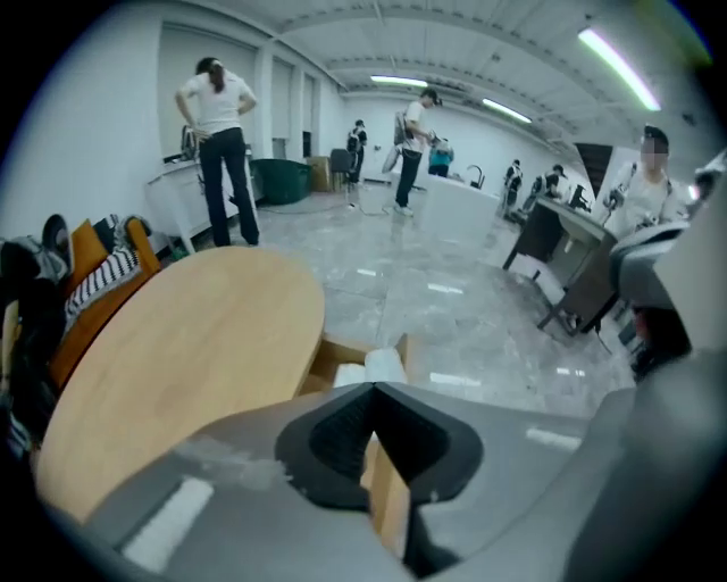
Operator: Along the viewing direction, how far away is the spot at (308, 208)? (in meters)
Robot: 2.035 meters
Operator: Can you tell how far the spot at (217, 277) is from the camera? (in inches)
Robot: 10.9 inches
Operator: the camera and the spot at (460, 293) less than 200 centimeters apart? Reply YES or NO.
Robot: YES
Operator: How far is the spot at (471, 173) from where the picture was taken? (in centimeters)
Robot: 349.4 centimeters
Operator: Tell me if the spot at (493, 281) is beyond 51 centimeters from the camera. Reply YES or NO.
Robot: YES
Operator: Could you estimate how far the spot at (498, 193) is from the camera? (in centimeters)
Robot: 357.5 centimeters
